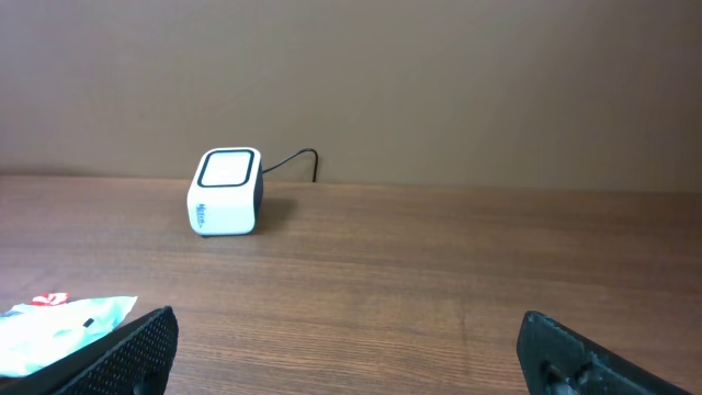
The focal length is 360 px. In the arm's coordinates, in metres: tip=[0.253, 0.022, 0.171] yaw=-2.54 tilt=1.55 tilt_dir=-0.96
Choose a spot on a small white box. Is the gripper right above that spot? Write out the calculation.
Small white box: pixel (227, 192)
Where the gripper would land: below the image
Error right in the image ≈ -0.166 m
Error up in the image ≈ 0.354 m
Image right, in the arm's axes = (cos(yaw), sin(yaw)) = (cos(-2.54), sin(-2.54)) = (-0.824, -0.566)
Image up, in the arm's axes = (-sin(yaw), cos(yaw)) = (0.566, -0.824)
Move = error right * image right + error up * image up = -0.166 * (-0.824, -0.566) + 0.354 * (0.566, -0.824) = (0.337, -0.198) m
Goal = tip + move = (0.253, 0.022) + (0.337, -0.198) = (0.590, -0.176) m
Distance to move = sqrt(0.337^2 + (-0.198)^2) = 0.391 m
Lined up (within 0.02 m)? 0.391 >= 0.02, so no
